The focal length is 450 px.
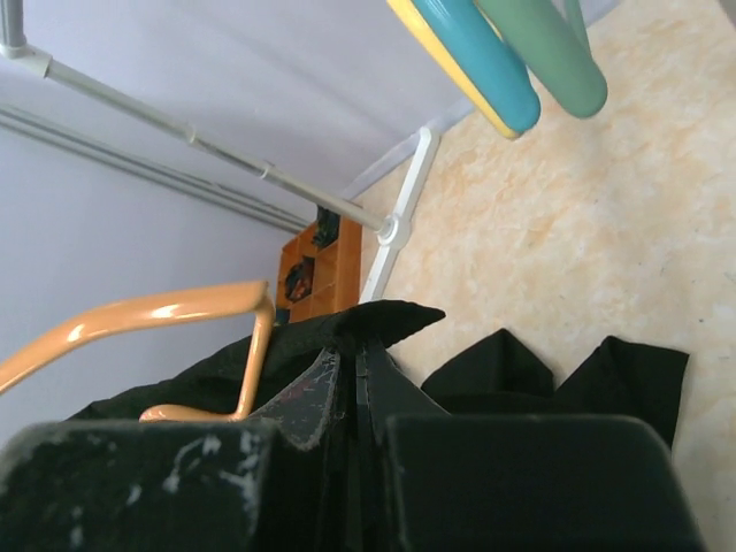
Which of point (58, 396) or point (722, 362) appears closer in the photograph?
point (722, 362)

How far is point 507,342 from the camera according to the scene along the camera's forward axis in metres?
0.514

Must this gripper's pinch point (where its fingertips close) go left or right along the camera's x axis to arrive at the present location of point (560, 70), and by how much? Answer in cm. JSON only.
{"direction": "right", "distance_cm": 5.0}

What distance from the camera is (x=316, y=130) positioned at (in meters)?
0.820

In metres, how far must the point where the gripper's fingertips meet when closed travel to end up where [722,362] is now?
0.352

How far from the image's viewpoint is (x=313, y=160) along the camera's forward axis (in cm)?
89.9

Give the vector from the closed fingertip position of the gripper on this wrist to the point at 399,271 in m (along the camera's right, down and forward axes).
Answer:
(0.056, -0.033, 0.590)

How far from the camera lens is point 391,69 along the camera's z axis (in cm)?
69.0

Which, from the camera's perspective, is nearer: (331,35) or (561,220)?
(561,220)

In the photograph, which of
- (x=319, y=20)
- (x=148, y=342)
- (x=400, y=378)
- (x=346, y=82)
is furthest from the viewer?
(x=148, y=342)

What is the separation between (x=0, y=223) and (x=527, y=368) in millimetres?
834

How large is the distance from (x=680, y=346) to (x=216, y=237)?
0.845m

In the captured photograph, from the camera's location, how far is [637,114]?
471 mm

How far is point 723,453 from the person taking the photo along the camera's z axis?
0.336 m

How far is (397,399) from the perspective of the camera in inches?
3.54

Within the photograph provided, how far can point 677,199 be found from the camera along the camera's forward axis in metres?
0.414

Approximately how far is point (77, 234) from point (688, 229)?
90.0cm

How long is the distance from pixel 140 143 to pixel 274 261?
14.21 inches

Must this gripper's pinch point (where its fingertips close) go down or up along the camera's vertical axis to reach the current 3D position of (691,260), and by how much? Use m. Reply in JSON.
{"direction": "up", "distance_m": 0.037}

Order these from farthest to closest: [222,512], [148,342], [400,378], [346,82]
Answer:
[148,342] → [346,82] → [400,378] → [222,512]

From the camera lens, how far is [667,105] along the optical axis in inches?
17.60

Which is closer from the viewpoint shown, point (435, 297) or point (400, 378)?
point (400, 378)

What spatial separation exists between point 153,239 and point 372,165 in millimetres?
454

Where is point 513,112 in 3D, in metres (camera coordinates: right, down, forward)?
(0.038, -0.044, 0.117)

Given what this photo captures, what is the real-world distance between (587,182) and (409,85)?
0.345 metres

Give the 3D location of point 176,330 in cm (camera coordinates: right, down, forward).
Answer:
(-36.8, 9.8, 86.2)

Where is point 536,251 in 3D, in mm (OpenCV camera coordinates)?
(198, -33, 528)
